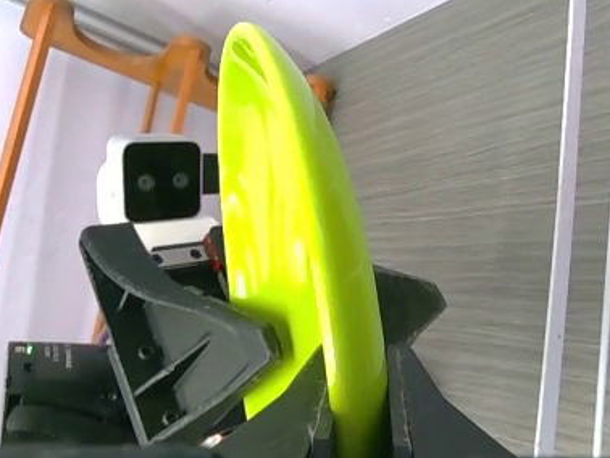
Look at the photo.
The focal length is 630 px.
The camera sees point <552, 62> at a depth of 44.8 cm.
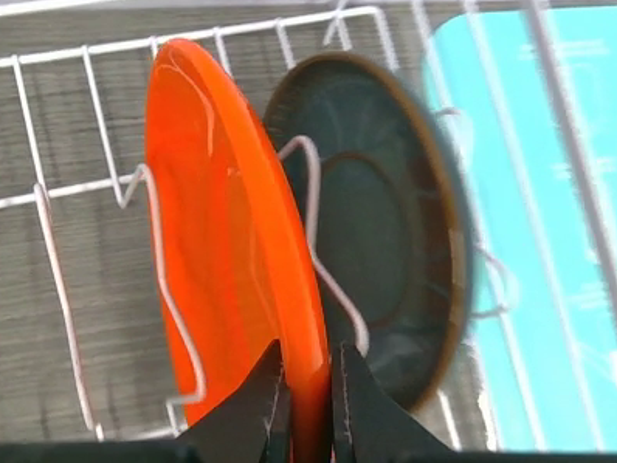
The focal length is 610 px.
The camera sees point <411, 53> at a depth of 33.0 cm.
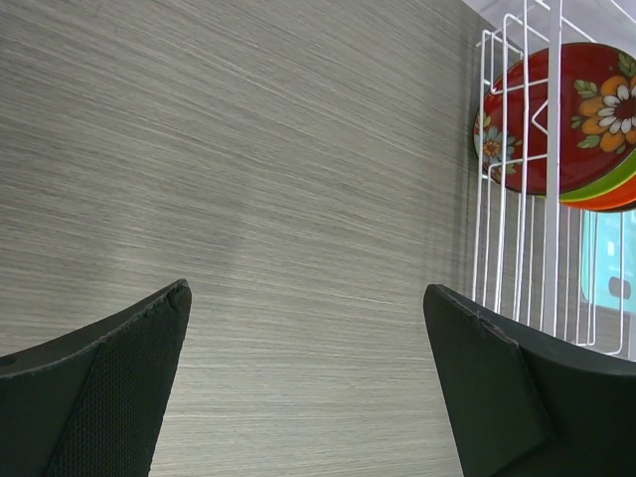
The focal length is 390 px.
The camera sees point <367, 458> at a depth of 36.0 cm.
